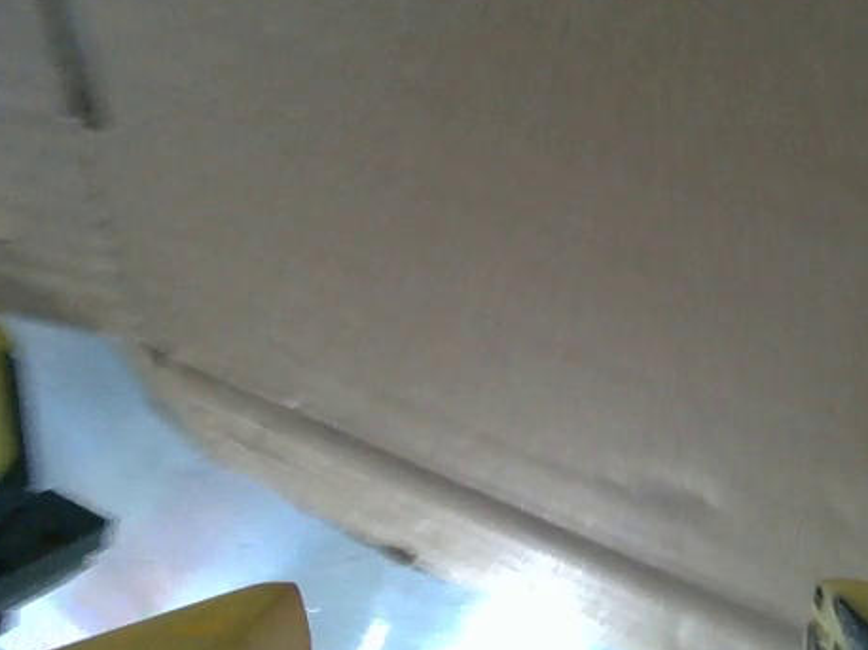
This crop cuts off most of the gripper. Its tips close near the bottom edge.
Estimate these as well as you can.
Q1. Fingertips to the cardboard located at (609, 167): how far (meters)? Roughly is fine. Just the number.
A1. 0.07

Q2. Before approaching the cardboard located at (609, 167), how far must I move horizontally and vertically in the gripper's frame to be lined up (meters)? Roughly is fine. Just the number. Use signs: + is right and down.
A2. (0.01, -0.05)

